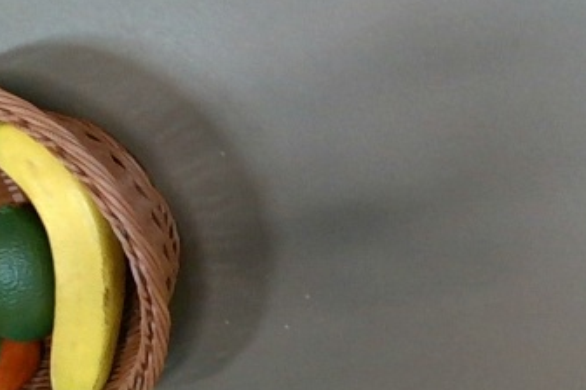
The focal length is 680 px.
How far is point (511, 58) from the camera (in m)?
0.348
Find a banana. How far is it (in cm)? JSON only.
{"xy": [89, 262], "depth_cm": 40.1}
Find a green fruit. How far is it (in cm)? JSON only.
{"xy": [7, 282], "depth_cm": 40.2}
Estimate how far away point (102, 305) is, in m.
0.408
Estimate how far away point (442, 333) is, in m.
0.424
